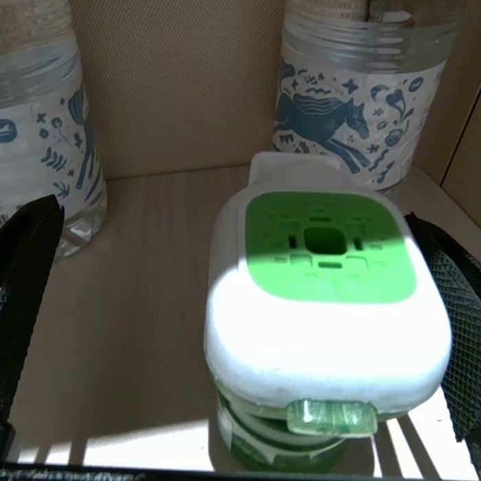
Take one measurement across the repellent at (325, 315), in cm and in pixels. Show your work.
Physical size ≈ 4.6 cm
Edge pixels: (206, 305), (451, 326)
Size in the image = √((451 - 206)² + (326 - 305)²) = 246 px
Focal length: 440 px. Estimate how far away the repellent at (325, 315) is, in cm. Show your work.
Distance from the camera = focal length · physical size / size in the image = 440 · 4.6 / 246 = 8.2 cm
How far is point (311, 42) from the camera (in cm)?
16.9
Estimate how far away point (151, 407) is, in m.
0.15
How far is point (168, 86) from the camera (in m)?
0.21
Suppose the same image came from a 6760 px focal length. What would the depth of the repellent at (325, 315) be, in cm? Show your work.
Distance from the camera = focal length · physical size / size in the image = 6760 · 4.6 / 246 = 126.4 cm
